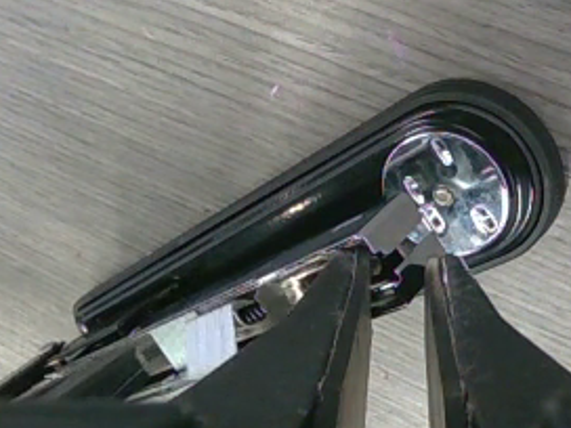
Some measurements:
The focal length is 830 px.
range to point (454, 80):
168 millimetres
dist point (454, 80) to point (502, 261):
42 millimetres
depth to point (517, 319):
189 millimetres
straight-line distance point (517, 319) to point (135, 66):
113 millimetres
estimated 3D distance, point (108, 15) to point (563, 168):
118 millimetres
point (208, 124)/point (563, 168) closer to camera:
Point (563, 168)
